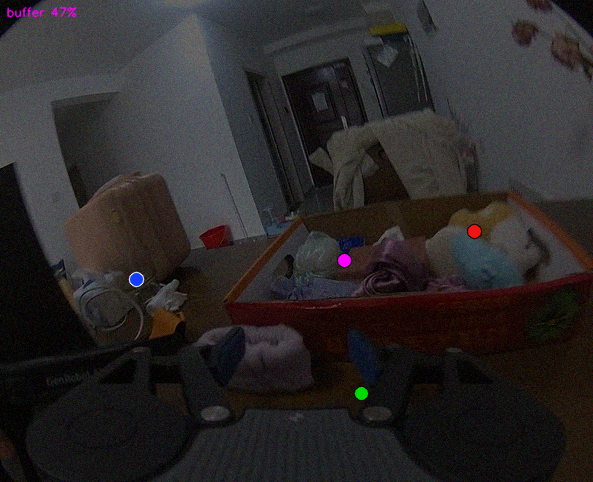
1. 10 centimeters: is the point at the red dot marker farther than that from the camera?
yes
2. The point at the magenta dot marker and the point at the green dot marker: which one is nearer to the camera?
point at the green dot marker
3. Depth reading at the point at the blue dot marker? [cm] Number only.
44.8
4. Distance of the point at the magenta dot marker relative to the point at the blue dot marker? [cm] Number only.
37.6
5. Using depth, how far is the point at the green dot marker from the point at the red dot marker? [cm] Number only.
23.4
